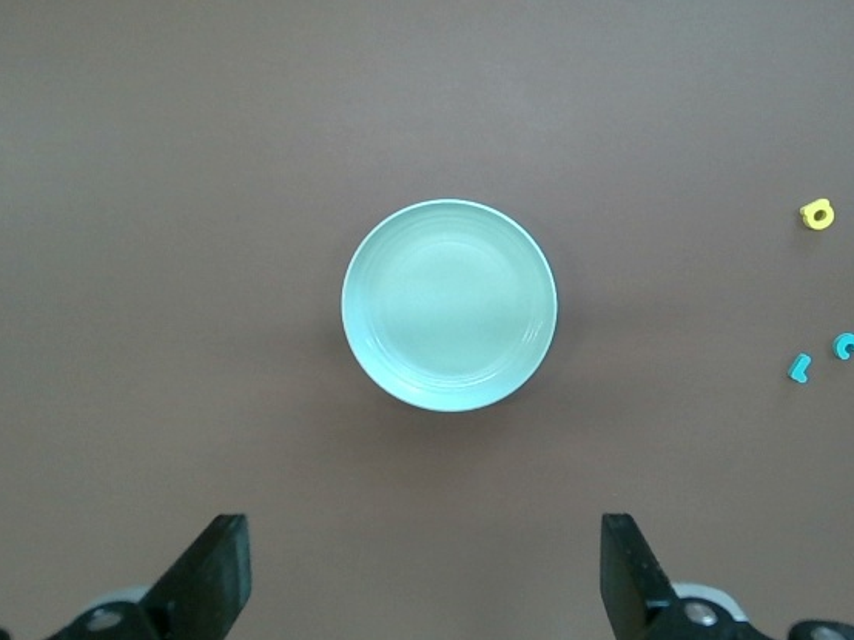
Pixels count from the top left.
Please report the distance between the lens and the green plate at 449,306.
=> 56.9 cm.
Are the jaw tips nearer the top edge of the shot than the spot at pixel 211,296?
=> No.
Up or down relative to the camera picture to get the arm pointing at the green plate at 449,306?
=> Up.
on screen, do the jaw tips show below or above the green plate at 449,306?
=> Below.
